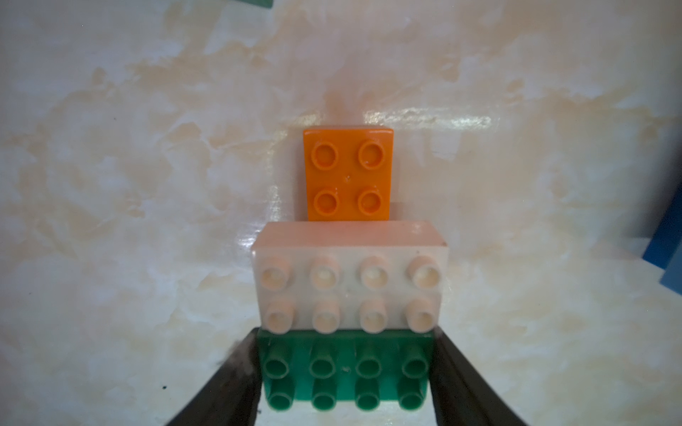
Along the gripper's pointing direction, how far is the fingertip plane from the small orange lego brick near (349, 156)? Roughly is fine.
2 cm.
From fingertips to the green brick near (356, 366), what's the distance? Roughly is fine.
2 cm.
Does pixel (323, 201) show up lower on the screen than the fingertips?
No.
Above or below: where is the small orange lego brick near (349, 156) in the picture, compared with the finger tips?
Above.
